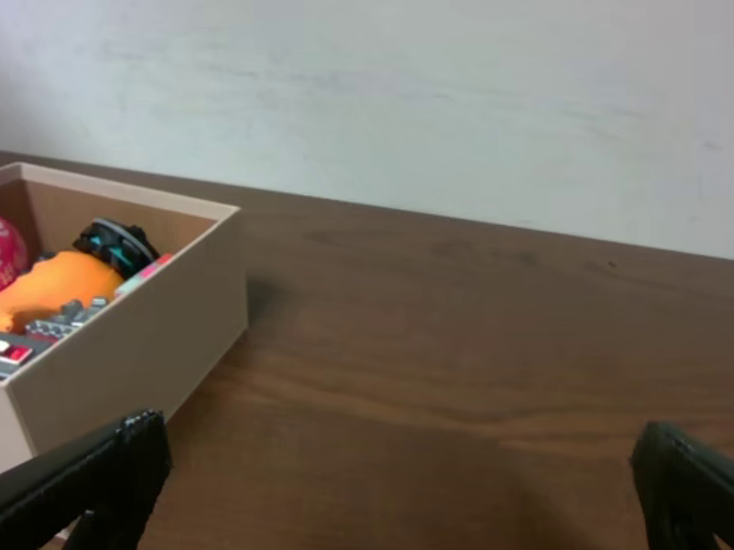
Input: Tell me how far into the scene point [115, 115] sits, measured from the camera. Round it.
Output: 25 inches.
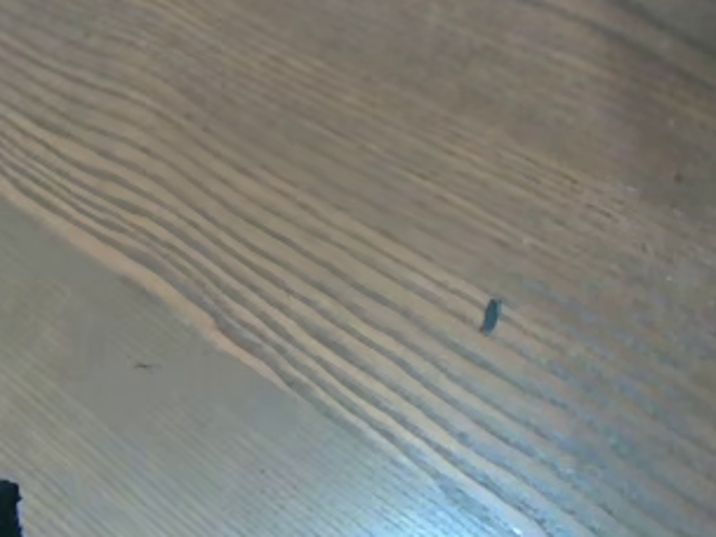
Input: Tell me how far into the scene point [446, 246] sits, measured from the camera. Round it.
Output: 13 inches.
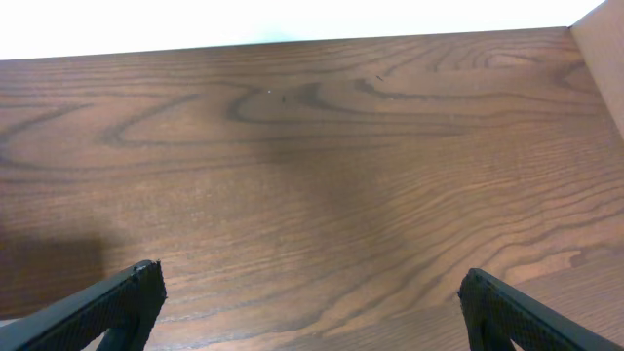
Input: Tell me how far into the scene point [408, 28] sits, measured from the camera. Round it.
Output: 17 inches.
